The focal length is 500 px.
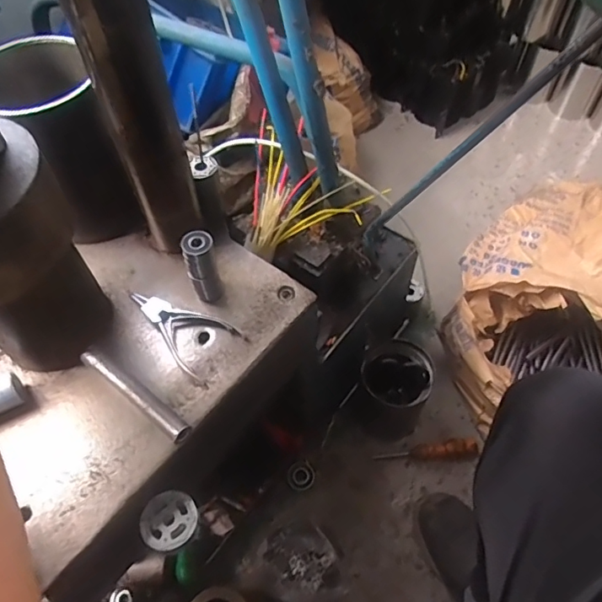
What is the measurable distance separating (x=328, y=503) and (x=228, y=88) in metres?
0.685

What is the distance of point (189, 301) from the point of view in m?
0.562

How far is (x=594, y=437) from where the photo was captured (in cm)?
41.9

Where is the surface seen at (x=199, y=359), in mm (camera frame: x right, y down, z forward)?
(-106, 61, 524)

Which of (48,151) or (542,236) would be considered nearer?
(48,151)

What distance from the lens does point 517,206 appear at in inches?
41.34

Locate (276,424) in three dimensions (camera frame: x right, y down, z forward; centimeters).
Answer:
(-4.0, 20.5, 83.5)

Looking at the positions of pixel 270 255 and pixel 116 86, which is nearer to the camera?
pixel 116 86

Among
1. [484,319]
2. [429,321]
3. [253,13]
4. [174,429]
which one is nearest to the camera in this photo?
[174,429]

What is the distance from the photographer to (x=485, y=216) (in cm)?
124.3

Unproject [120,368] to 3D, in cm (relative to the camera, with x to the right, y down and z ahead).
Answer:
(-18.1, 6.7, 50.6)

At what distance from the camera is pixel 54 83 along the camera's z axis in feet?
1.886

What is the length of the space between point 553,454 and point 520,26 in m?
1.373

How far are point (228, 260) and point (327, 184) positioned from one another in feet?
0.568

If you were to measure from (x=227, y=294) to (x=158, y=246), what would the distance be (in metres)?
0.113

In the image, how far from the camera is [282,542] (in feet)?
2.680

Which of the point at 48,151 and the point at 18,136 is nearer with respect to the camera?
the point at 18,136

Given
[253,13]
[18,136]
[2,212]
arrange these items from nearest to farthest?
[2,212] < [18,136] < [253,13]

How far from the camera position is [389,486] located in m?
0.849

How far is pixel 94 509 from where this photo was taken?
44.3 cm

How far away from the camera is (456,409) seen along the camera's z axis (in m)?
0.947

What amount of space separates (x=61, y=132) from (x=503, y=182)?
107.8cm

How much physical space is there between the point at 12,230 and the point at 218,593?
554mm
